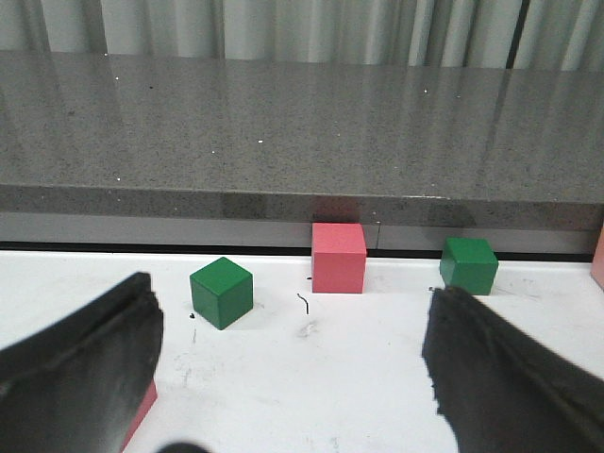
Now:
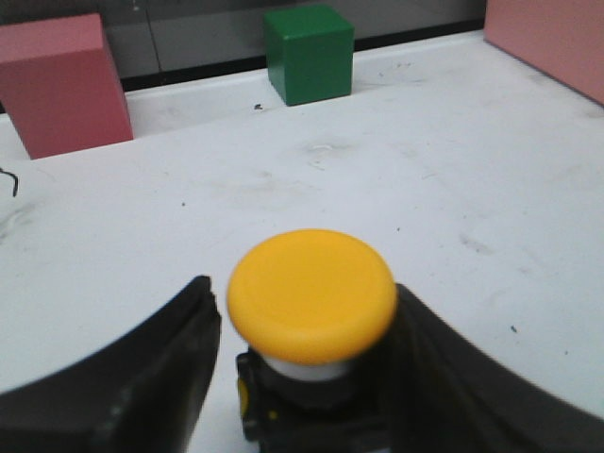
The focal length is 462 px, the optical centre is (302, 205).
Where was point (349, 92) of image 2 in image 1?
[488, 294]
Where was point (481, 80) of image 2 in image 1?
[577, 307]
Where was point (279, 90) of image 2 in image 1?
[445, 280]
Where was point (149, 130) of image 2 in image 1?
[369, 289]
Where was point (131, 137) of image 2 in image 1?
[361, 292]
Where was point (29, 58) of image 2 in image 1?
[333, 252]
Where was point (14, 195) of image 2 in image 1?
[307, 313]
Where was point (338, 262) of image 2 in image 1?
hidden
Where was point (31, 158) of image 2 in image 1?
[312, 291]
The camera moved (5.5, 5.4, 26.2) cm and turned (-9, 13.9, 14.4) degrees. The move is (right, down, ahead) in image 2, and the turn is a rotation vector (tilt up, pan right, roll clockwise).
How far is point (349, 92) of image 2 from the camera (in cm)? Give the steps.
Same point in image 1: (488, 294)
Lens distortion: small
With the camera's turn undone = (488, 294) rotated by (9, -13.9, -14.4) degrees = (373, 186)
Disparity in y = 186 − 92 = 94 px
Pixels from centre = 186 − 205 = -19 px
Depth = (focal length × move down − pixels from centre × move ahead) ÷ disparity = (462 × 5.4 − (-19) × 26.2) ÷ 94 = (2494.8 − (-497.8)) ÷ 94 = 2992.6 ÷ 94 = 31.8 cm
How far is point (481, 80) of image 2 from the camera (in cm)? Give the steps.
Same point in image 1: (577, 307)
Lens distortion: small
With the camera's turn undone = (577, 307) rotated by (9, -13.9, -14.4) degrees = (447, 177)
Disparity in y = 177 − 80 = 97 px
Pixels from centre = 177 − 205 = -28 px
Depth = (focal length × move down − pixels from centre × move ahead) ÷ disparity = (462 × 5.4 − (-28) × 26.2) ÷ 97 = (2494.8 − (-733.6)) ÷ 97 = 3228.4 ÷ 97 = 33.3 cm
